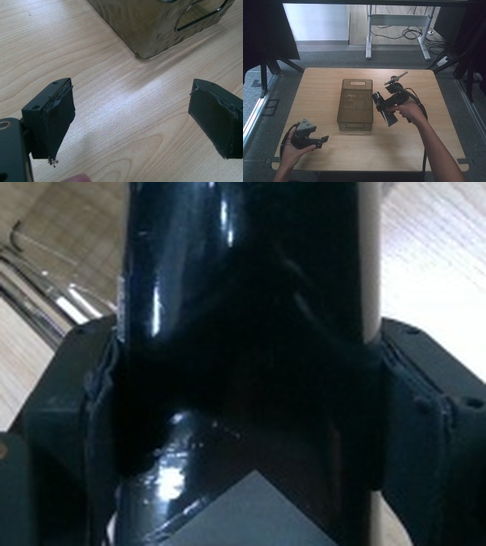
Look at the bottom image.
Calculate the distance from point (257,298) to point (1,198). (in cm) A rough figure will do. 23 centimeters
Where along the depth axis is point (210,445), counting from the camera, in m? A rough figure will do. 0.08 meters
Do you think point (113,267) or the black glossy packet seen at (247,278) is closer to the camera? The black glossy packet seen at (247,278)
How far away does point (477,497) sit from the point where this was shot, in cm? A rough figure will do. 8 centimeters
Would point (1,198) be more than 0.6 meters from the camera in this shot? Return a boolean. False
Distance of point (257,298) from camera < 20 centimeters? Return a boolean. True
